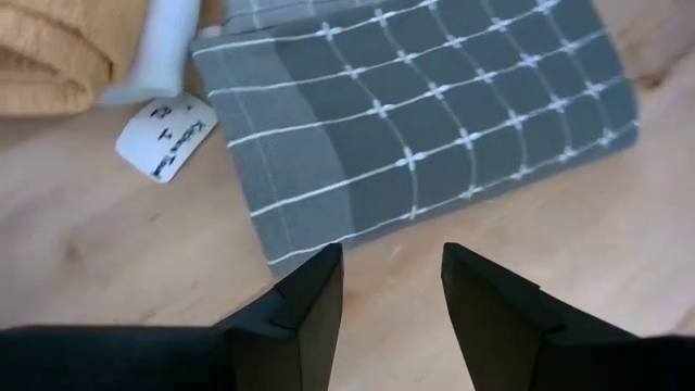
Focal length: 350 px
**For my depth test, please say which of the surface at (205,210) and the surface at (45,112) is the farther object.**
The more distant is the surface at (205,210).

**Work out how far the surface at (558,121) is from the camera's viewpoint. A rough figure will do.**
Looks like 21 centimetres.

**How much distance lies between the surface at (73,341) and the white tag at (163,136), point to point? A rough figure will do.**
Roughly 18 centimetres in a straight line.

**camera to the white tag at (163,136) distance pls
A rough figure will do.**
About 20 centimetres from the camera.

**I want to know how far the surface at (323,161) is from the camera. A rough figure will do.**
About 17 centimetres from the camera.

**depth of the surface at (33,190)
A rough figure will do.**
It's roughly 18 centimetres from the lens.

